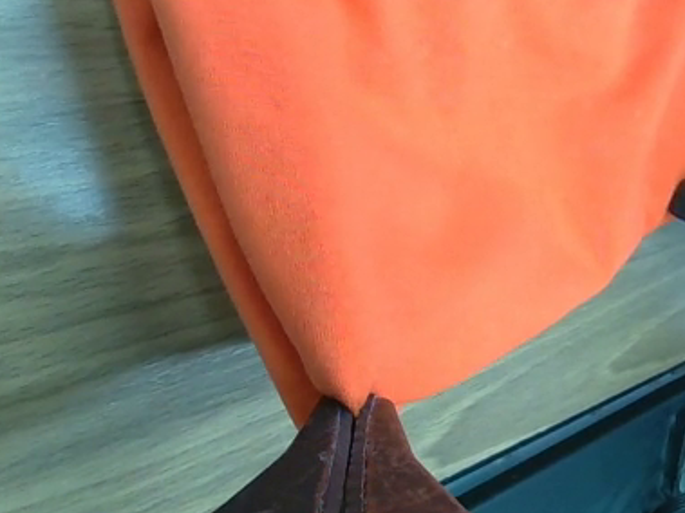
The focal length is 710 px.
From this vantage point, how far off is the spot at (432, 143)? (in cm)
18.9
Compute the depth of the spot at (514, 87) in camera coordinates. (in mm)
206
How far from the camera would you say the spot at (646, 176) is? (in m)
0.244
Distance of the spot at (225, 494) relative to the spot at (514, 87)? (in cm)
14.1
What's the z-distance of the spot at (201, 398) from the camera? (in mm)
179
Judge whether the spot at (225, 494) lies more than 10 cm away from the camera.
Yes
